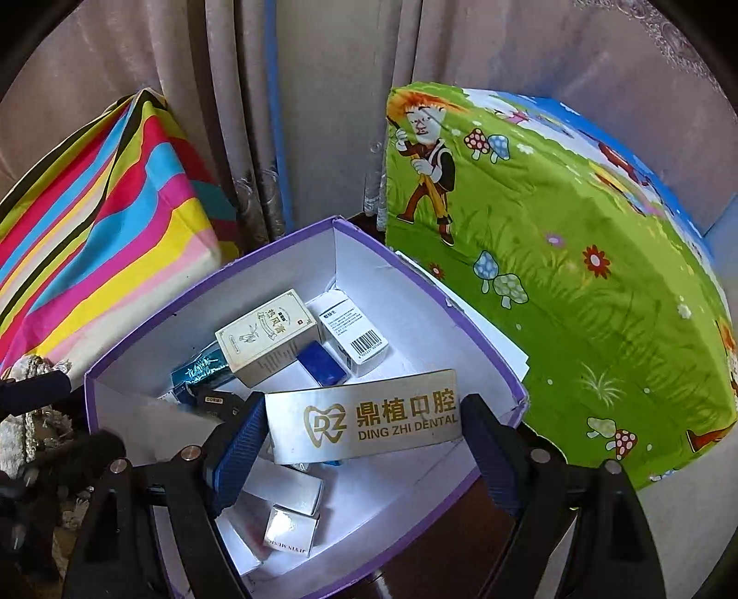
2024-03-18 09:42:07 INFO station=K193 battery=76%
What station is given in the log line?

K193

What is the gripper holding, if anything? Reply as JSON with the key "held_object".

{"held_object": "a flat silver box with gold lettering"}

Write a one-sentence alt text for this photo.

A black gripper above an open purple-edged bin of small packages, with striped and cartoon-print fabrics on either side.

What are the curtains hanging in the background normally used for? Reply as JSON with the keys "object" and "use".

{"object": "curtains", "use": "covering a window to block light and give privacy"}

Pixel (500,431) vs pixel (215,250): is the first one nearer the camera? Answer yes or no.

Yes

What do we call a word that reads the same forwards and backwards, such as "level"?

A word that reads the same in both directions is called a palindrome.

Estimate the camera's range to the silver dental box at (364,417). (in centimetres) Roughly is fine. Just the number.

10

